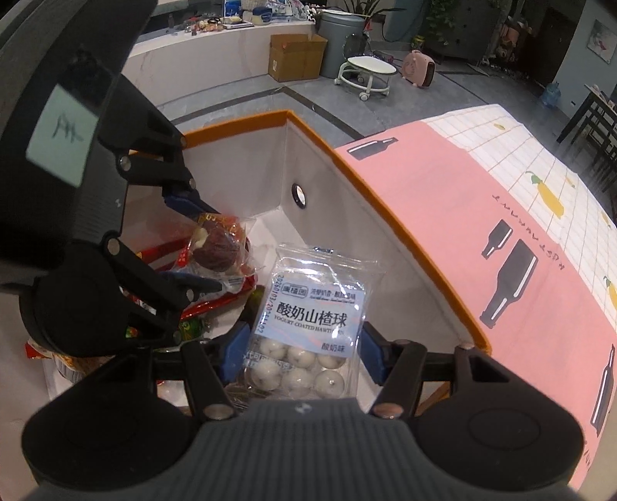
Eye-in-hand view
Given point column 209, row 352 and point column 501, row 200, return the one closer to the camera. point column 209, row 352
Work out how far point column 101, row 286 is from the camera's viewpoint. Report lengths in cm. 9.1
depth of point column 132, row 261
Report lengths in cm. 10.9
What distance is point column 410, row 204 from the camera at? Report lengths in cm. 32.5
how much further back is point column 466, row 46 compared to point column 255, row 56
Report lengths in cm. 85.7
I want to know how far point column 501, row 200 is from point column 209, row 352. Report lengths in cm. 44.7
